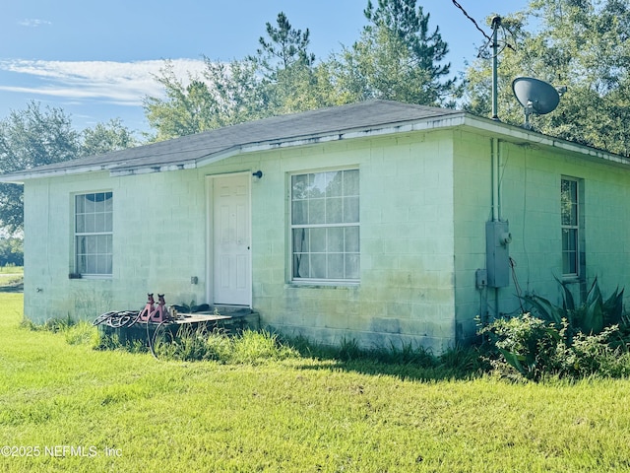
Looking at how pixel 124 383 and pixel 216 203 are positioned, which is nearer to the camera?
pixel 124 383

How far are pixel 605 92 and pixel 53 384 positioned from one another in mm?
17873

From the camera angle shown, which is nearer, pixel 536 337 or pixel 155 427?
pixel 155 427

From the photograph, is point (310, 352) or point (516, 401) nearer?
point (516, 401)

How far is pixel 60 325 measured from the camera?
11.8m

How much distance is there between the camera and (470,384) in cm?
665

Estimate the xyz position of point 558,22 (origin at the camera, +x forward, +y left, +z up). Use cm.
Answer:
(2080, -793, 697)

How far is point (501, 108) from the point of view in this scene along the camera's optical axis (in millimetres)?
21766

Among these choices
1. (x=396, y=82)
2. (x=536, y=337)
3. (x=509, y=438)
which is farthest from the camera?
(x=396, y=82)

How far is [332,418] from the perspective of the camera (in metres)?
5.56

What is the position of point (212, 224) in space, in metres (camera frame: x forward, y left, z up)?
(10.50, 1.69, 0.20)

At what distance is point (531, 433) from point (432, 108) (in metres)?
5.04

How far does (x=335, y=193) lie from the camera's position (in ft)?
30.0

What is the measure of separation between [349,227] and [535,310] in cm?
309

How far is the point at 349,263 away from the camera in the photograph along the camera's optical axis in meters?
9.00

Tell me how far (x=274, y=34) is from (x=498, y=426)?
3694 centimetres

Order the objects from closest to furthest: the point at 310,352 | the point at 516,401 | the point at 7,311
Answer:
the point at 516,401 < the point at 310,352 < the point at 7,311

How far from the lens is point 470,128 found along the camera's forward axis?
7.99 meters

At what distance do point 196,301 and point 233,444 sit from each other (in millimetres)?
5758

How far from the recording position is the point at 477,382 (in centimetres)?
675

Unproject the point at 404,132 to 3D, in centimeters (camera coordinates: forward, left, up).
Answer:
(799, -111, 130)

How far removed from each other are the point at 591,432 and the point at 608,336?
2.88 metres

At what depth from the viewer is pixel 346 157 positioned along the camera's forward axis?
8.87 metres
